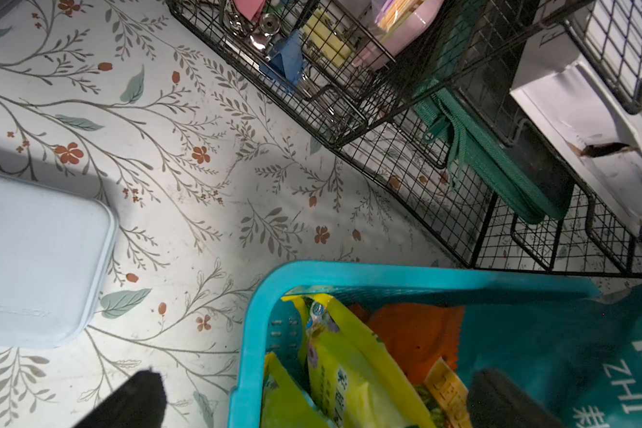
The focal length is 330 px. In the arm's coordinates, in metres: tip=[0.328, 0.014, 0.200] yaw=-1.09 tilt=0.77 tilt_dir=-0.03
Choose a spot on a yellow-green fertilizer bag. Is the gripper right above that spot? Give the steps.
Yellow-green fertilizer bag: at (365, 396)
Where the gripper would land: (243, 334)
Offset right in the image ~ 0.061 m
Offset up in the image ~ -0.031 m
Image right, in the arm's axes = (cos(yaw), sin(yaw)) = (cos(-1.09), sin(-1.09)) = (0.462, -0.887)
Image up, in the arm's axes = (-sin(yaw), cos(yaw)) = (0.887, 0.462)
Move = offset right * image right + offset up * image up = 0.061 * (0.462, -0.887) + (-0.031) * (0.887, 0.462) = (0.001, -0.068) m
New position = tip + move = (0.328, 0.014) + (0.001, -0.068) = (0.329, -0.054) m
Length of the move = sqrt(0.001**2 + (-0.068)**2) = 0.068 m
Lined up (within 0.02 m)? 0.068 >= 0.02, so no
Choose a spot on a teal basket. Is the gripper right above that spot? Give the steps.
Teal basket: at (372, 285)
Where the gripper would land: (243, 334)
Offset right in the image ~ 0.080 m
Offset up in the image ~ 0.021 m
Image right, in the arm's axes = (cos(yaw), sin(yaw)) = (cos(-1.09), sin(-1.09)) = (0.462, -0.887)
Image up, in the arm's axes = (-sin(yaw), cos(yaw)) = (0.887, 0.462)
Move = offset right * image right + offset up * image up = 0.080 * (0.462, -0.887) + 0.021 * (0.887, 0.462) = (0.056, -0.061) m
New position = tip + move = (0.328, 0.014) + (0.056, -0.061) = (0.384, -0.047) m
Length of the move = sqrt(0.056**2 + (-0.061)**2) = 0.083 m
Lined up (within 0.02 m)? 0.083 >= 0.02, so no
